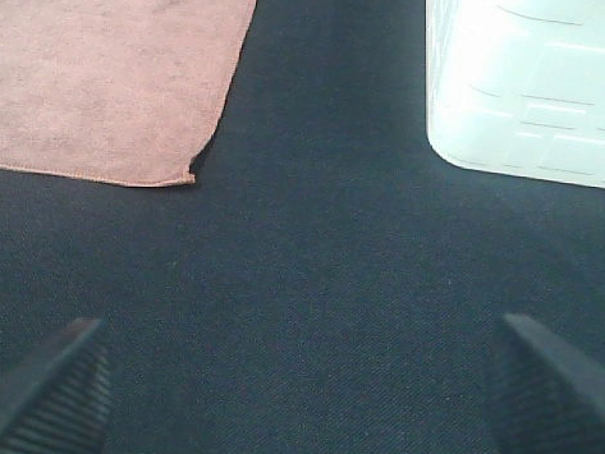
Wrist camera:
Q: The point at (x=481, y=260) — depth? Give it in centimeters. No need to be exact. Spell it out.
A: forty-three centimetres
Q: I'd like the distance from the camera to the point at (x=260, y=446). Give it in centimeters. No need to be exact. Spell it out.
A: thirty-five centimetres
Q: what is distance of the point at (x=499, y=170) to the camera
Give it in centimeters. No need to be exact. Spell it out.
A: forty-seven centimetres
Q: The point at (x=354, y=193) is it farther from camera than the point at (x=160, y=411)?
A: yes
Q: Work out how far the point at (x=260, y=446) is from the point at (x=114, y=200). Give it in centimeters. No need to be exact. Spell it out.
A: twenty centimetres
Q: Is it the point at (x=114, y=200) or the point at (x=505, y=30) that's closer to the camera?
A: the point at (x=505, y=30)
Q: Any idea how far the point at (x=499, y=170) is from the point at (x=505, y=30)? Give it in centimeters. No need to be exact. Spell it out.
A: thirteen centimetres
